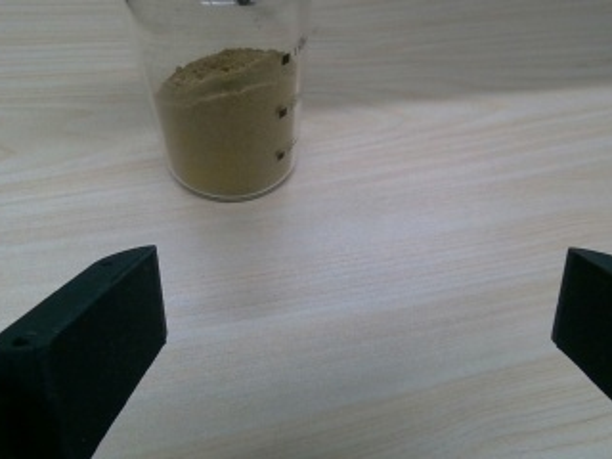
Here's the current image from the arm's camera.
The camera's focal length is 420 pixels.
Of point (102,73) and point (373,155), the one farther from the camera is point (102,73).
Relative to point (419,327), point (503,87) is further back by 4.3 in.
The distance from the camera to point (366,379) is 7.2 in.
In this image, the depth of point (490,207) is roughly 9.4 in.
In the real scene, point (503,87) and point (419,327) are separated by 8.3 in, point to point.
The range from the camera to point (48,264) is 8.5 in.
